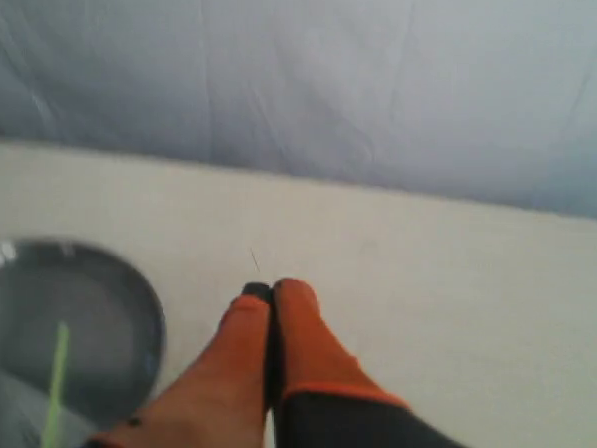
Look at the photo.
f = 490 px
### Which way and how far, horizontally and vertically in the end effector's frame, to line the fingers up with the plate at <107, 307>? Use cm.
Move 14.7cm left and 18.5cm down.

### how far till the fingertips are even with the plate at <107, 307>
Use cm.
27.8cm from the fingertips.

